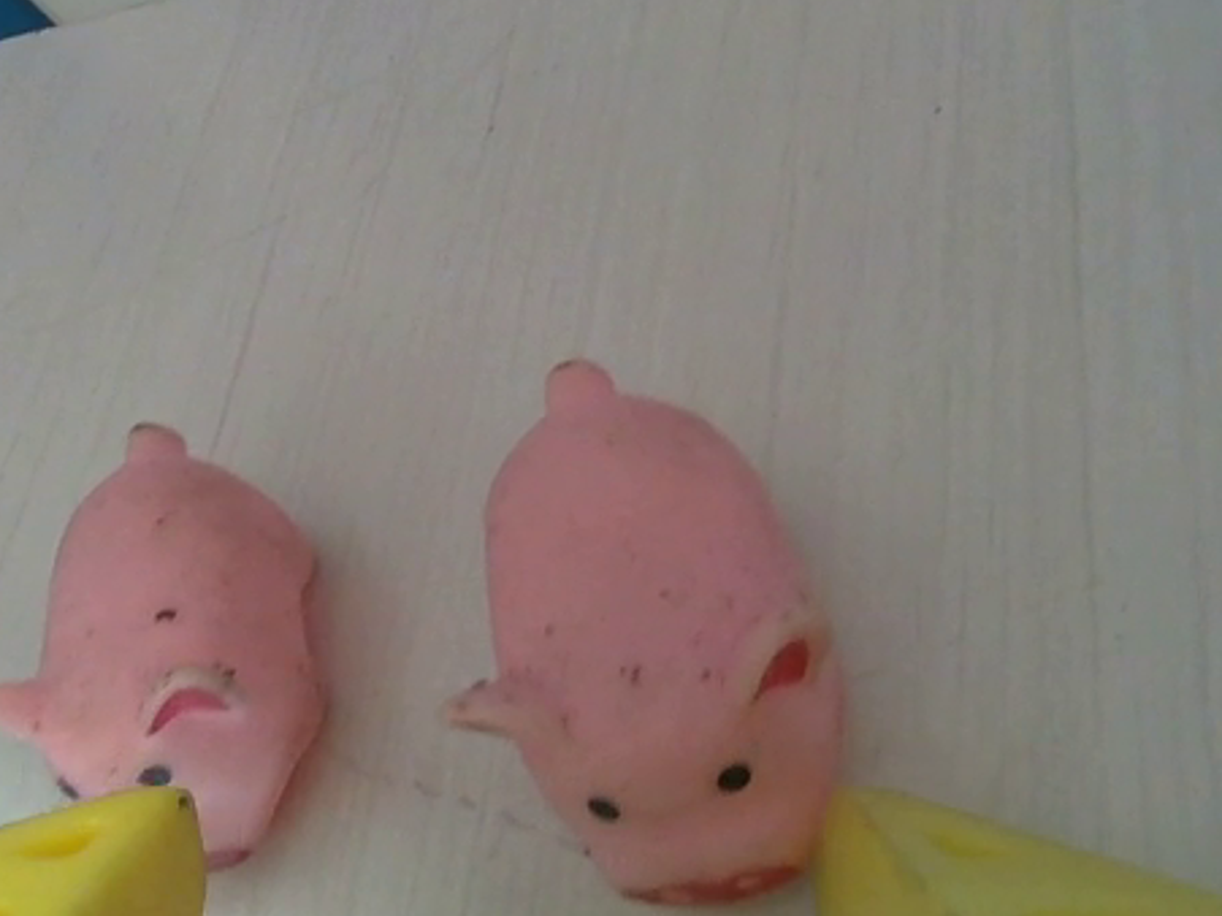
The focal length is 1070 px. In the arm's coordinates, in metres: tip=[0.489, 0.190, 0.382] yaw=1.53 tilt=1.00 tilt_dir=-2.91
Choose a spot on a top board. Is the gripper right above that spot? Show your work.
Top board: pixel (990, 136)
Where the gripper would land: (577, 864)
Error right in the picture: about 0.054 m
Error up in the picture: about 0.077 m
Picture right, in the arm's axes = (cos(yaw), sin(yaw)) = (cos(1.53), sin(1.53)) = (0.041, 0.999)
Picture up, in the arm's axes = (-sin(yaw), cos(yaw)) = (-0.999, 0.041)
Move = error right * picture right + error up * picture up = 0.054 * (0.041, 0.999) + 0.077 * (-0.999, 0.041) = (-0.075, 0.057) m
Target = tip + move = (0.489, 0.190) + (-0.075, 0.057) = (0.414, 0.247) m
Distance to move = sqrt((-0.075)^2 + 0.057^2) = 0.094 m
Lined up (within 0.02 m)? 0.094 >= 0.02, so no
